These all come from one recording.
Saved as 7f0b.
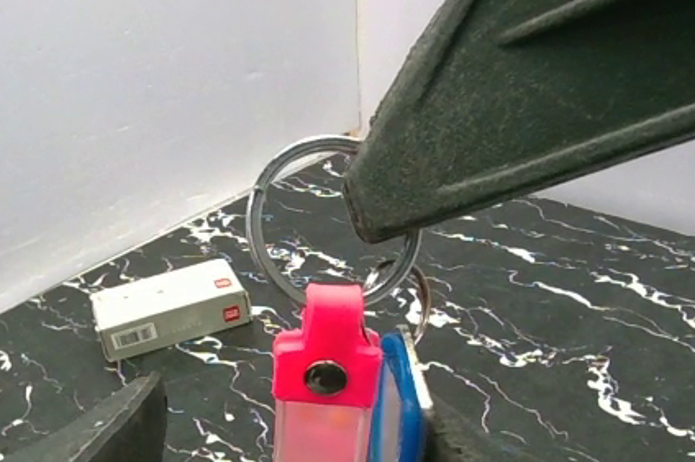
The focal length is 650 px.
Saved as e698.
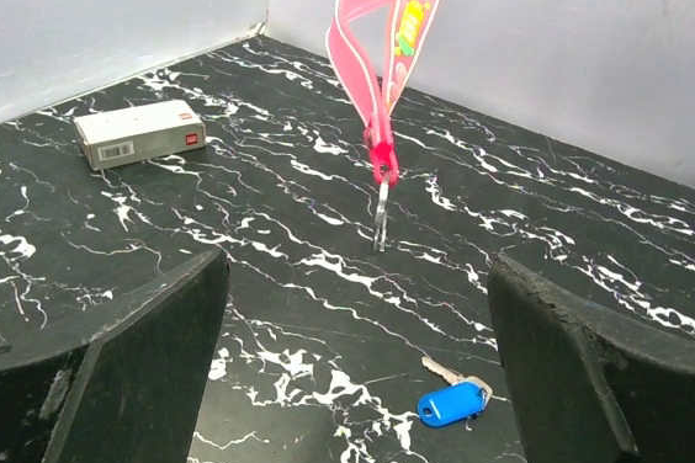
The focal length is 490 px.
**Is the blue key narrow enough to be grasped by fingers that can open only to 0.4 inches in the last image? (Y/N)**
N

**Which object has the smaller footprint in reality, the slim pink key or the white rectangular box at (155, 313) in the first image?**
slim pink key

